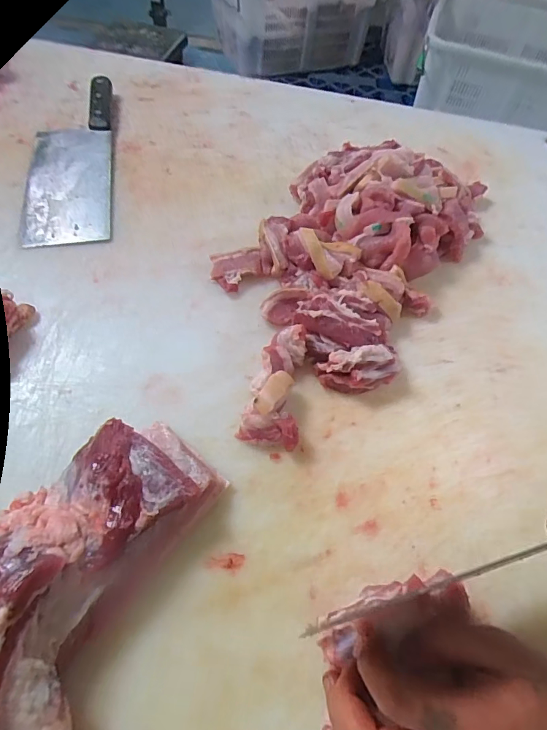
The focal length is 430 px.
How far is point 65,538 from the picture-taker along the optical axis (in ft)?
0.924

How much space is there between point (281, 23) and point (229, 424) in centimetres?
226.4

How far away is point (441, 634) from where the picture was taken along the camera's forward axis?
0.259 m

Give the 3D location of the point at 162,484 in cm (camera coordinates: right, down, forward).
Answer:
(-8.2, 8.8, 31.5)

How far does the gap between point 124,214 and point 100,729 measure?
0.493 meters

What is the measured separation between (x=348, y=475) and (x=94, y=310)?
30.2 cm

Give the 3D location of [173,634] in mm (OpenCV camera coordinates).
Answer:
(-69, 186, 294)

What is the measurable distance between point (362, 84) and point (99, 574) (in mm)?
2267

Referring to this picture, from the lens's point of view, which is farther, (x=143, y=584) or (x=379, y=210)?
(x=379, y=210)

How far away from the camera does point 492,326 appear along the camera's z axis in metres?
0.471

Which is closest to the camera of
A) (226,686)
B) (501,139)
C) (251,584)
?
(226,686)

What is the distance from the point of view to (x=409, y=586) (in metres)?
0.293

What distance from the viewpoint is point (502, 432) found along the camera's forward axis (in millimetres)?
403

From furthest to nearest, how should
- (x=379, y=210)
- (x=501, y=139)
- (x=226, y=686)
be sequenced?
1. (x=501, y=139)
2. (x=379, y=210)
3. (x=226, y=686)

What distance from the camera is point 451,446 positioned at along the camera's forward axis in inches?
15.43

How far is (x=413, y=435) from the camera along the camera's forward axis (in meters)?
0.396

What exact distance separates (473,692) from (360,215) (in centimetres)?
42.4

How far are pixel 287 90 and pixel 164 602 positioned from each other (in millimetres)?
765

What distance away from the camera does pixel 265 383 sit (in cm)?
39.3

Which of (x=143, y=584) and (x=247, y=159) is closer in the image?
(x=143, y=584)

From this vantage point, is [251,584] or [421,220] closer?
[251,584]

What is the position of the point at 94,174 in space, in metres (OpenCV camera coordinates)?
(-0.237, -0.252, 0.566)

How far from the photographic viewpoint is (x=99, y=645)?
284 millimetres
